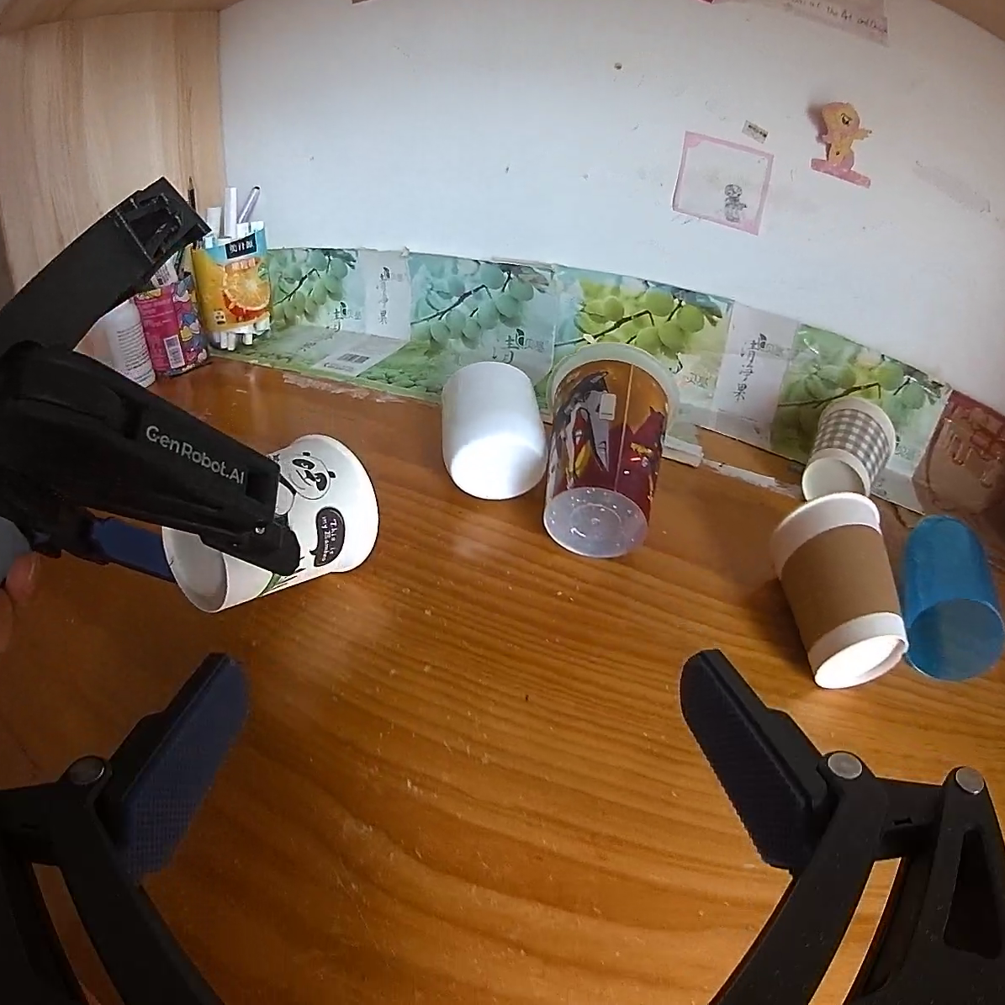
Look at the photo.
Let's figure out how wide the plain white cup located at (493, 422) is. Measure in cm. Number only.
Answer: 6.1
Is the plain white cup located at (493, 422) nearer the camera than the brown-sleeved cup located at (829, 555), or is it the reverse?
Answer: brown-sleeved cup
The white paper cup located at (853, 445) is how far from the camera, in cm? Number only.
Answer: 28.7
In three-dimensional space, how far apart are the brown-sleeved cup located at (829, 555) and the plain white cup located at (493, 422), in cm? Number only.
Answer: 19.9
